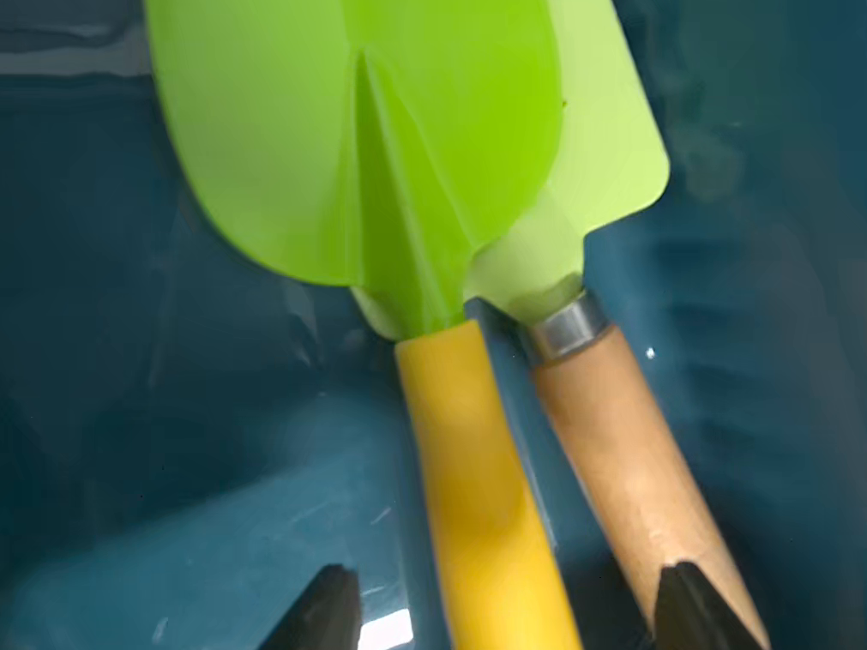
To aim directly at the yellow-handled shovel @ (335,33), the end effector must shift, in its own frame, up.
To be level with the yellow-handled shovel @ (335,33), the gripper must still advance 35 millimetres.
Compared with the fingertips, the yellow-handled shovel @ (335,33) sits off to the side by 26 millimetres to the left.
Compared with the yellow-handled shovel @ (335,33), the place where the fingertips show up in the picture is lower.
